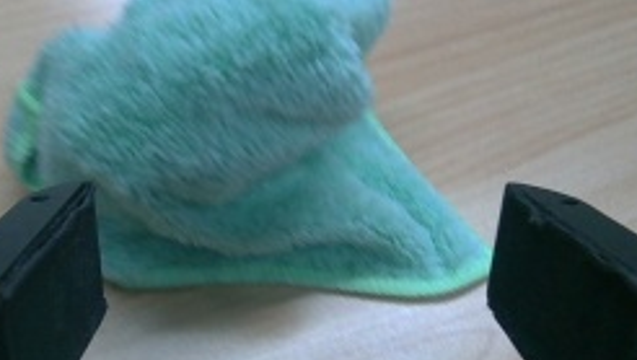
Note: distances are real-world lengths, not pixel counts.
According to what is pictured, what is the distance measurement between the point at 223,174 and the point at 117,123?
2.9 cm

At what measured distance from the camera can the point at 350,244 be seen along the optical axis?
18.4cm

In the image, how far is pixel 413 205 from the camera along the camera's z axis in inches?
7.92

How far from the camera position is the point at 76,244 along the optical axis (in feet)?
0.279

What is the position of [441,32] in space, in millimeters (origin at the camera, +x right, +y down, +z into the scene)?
(59, -72, 290)

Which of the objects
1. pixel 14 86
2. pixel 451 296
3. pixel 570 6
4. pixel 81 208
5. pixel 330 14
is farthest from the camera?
pixel 570 6

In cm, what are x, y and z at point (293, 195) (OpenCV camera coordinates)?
(-0.8, 0.5, 17.0)

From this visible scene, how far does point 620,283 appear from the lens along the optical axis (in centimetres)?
7.5

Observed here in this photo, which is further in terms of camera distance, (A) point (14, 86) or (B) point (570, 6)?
(B) point (570, 6)

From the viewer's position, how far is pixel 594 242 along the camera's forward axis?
83mm

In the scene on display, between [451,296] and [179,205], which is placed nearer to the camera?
[179,205]

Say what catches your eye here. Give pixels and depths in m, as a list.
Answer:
- fluffy cloth (231, 148): 0.138 m

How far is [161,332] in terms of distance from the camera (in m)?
0.168

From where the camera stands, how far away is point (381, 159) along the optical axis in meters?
0.212

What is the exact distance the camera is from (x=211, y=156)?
13.7 centimetres

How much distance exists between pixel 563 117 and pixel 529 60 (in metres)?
0.039

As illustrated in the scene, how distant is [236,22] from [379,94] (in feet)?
0.429

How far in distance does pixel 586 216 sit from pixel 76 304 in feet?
0.264
